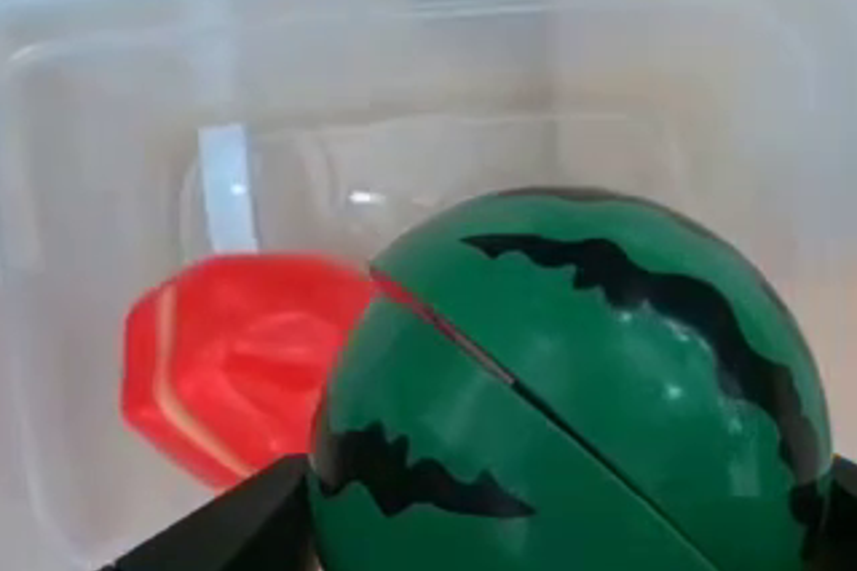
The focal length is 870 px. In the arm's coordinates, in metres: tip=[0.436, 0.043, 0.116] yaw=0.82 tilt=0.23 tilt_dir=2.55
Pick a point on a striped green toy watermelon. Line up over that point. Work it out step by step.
Striped green toy watermelon: pixel (563, 497)
Going straight down, the gripper lands at: (576, 490)
Offset right in the image: about -0.003 m
Offset up in the image: about 0.008 m
Image right, in the arm's axes = (cos(yaw), sin(yaw)) = (cos(0.82), sin(0.82)) = (0.682, 0.731)
Image up, in the arm's axes = (-sin(yaw), cos(yaw)) = (-0.731, 0.682)
Move = offset right * image right + offset up * image up = -0.003 * (0.682, 0.731) + 0.008 * (-0.731, 0.682) = (-0.008, 0.003) m
New position = tip + move = (0.436, 0.043) + (-0.008, 0.003) = (0.428, 0.046) m
Distance to move = sqrt((-0.008)^2 + 0.003^2) = 0.009 m
Lined up to begin with (within 0.02 m)? 0.009 < 0.02, so yes
